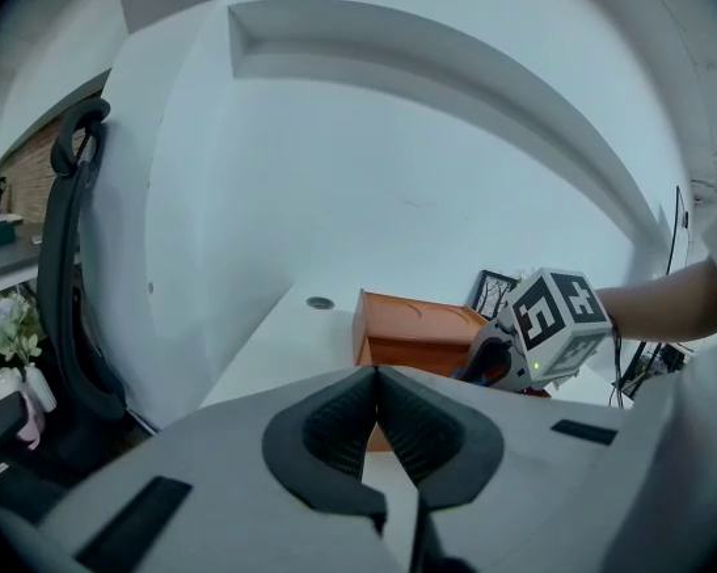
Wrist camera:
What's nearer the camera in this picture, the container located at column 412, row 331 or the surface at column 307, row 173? Looks like the container located at column 412, row 331.
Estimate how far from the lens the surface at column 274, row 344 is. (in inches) Depth: 13.7 inches.
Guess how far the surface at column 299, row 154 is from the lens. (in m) Roughly 0.487 meters from the viewpoint.
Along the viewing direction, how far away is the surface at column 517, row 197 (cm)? About 53.7 centimeters from the camera.
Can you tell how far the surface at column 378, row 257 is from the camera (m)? Roughly 0.586 meters from the viewpoint.
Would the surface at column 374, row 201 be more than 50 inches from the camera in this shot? No.
